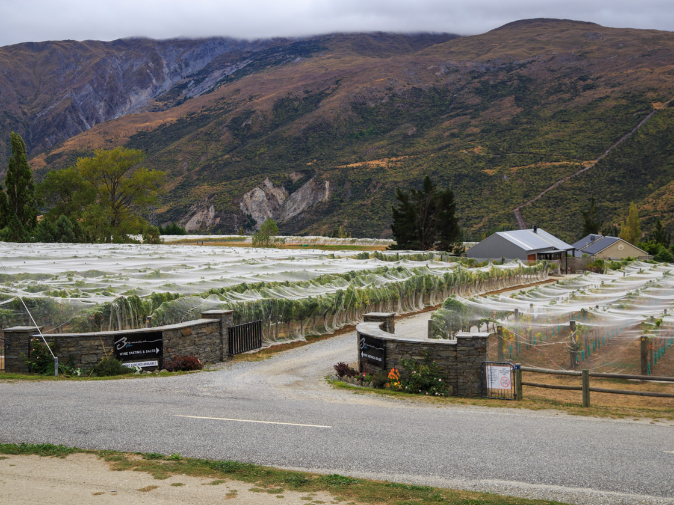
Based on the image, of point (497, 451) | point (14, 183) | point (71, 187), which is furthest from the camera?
point (71, 187)

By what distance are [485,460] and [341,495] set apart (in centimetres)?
243

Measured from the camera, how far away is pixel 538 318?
16.0 m

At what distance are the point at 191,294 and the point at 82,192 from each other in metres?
50.9

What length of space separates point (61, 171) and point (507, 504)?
70.2 metres

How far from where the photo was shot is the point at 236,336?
18103 millimetres

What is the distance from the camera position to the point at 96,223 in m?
59.5

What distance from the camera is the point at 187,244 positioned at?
222ft

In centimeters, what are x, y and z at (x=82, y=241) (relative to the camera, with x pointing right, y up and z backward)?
(-2523, 110, -5773)

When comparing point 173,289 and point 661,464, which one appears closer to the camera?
point 661,464

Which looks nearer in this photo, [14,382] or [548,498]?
[548,498]

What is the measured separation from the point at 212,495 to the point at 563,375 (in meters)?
9.80

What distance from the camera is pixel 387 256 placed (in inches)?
1711

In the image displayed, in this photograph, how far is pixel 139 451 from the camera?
27.4 feet

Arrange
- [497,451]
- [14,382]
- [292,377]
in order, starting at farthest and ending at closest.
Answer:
[292,377] → [14,382] → [497,451]

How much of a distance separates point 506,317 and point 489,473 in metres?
9.70

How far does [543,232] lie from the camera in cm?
5466

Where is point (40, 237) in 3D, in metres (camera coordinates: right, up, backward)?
(-27.13, 1.34, -53.31)

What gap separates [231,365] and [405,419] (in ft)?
24.9

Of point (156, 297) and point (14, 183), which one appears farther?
point (14, 183)

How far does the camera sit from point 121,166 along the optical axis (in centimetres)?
6675

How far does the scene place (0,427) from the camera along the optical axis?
364 inches

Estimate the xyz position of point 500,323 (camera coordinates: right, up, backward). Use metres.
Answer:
(4.44, -1.94, -15.71)
